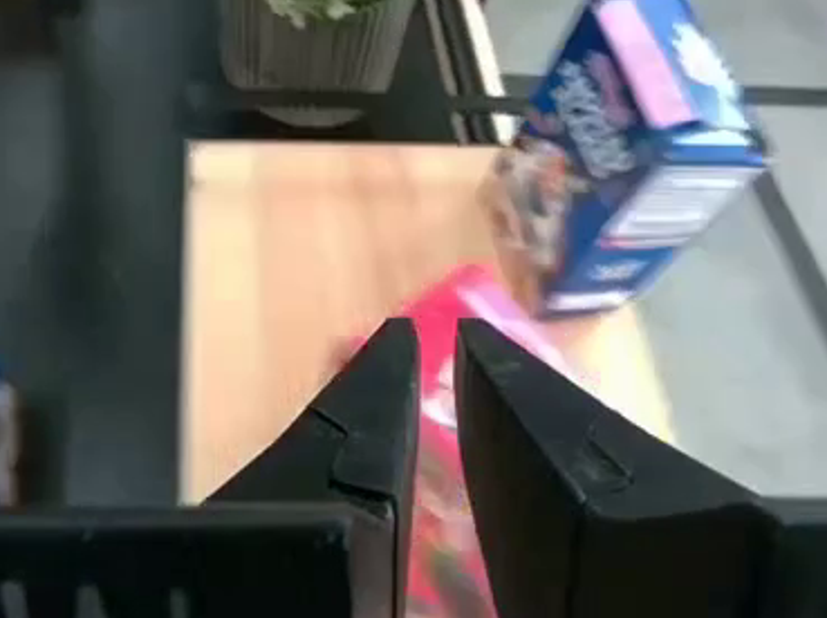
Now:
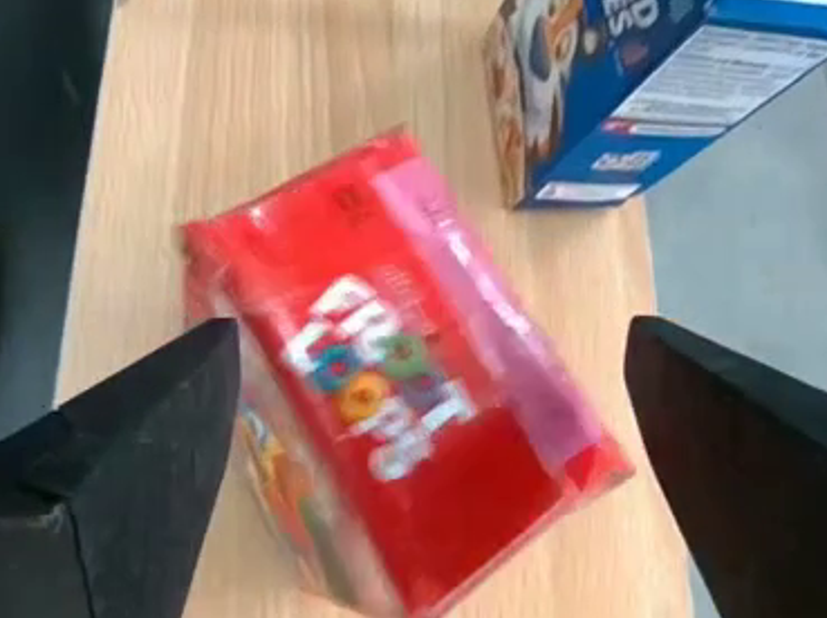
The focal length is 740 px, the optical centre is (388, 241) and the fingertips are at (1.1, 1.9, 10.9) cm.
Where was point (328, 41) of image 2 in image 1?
[362, 206]
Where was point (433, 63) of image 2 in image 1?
[445, 215]
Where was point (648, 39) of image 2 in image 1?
[627, 179]
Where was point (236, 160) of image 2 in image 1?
[306, 308]
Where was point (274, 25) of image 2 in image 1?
[319, 197]
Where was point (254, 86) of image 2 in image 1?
[311, 248]
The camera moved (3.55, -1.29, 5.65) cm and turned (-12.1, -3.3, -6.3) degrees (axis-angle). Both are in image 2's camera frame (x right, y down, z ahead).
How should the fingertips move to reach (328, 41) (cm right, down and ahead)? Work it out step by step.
In image 1: (362, 206)
Lens distortion: small
With the camera's turn undone = (362, 206) rotated by (12.1, 3.3, 6.3) degrees = (417, 45)
Parallax in x = 417 - 328 = 89 px
Pixels from centre = 417 - 388 = 29 px
Depth = (focal length · move right - pixels from centre · move ahead) / parallax = (740 · 3.55 - 29 · 5.65) / 89 = (2627 - 163.85) / 89 = 2463.15 / 89 = 27.7 cm
Right of the camera = (x - centre x) · depth / focal length = (328 - 388) · 27.7 / 740 = -2.2 cm
Down from the camera = (y - centre y) · depth / focal length = (41 - 241) · 27.7 / 740 = -7.5 cm
From the fingertips = (right, down, depth) - fingertips = (-2.2, -7.5, 27.7) - (1.1, 1.9, 10.9) = (-3.3, -9.4, 16.8) cm
If I closed now, would that point be between the fingertips? no
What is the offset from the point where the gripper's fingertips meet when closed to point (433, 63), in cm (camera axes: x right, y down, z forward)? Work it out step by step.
In image 1: (445, 215)
Lens distortion: small
With the camera's turn undone = (445, 215) rotated by (12.1, 3.3, 6.3) degrees = (502, 64)
Parallax in x = 502 - 433 = 69 px
Pixels from centre = 502 - 388 = 114 px
Depth = (focal length · move right - pixels from centre · move ahead) / parallax = (740 · 3.55 - 114 · 5.65) / 69 = (2627 - 644.1) / 69 = 1982.9 / 69 = 28.7 cm
Right of the camera = (x - centre x) · depth / focal length = (433 - 388) · 28.7 / 740 = 1.7 cm
Down from the camera = (y - centre y) · depth / focal length = (63 - 241) · 28.7 / 740 = -6.9 cm
From the fingertips = (right, down, depth) - fingertips = (1.7, -6.9, 28.7) - (1.1, 1.9, 10.9) = (0.6, -8.8, 17.8) cm
If I closed now, would that point be between the fingertips? no
